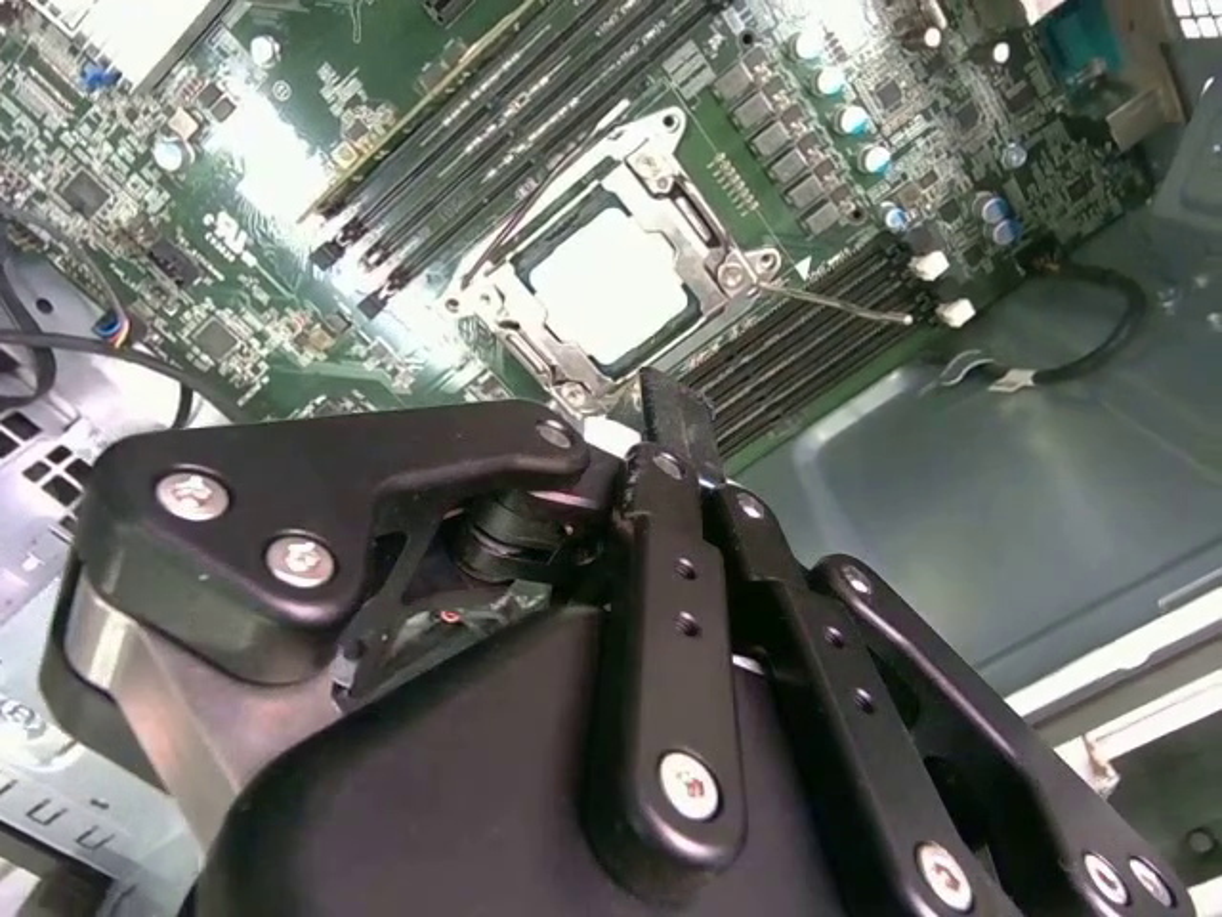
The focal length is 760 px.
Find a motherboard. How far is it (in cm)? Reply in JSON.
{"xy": [346, 205], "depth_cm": 24.8}
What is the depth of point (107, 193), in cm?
24.5
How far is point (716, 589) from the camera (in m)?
0.093
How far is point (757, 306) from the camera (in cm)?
26.9
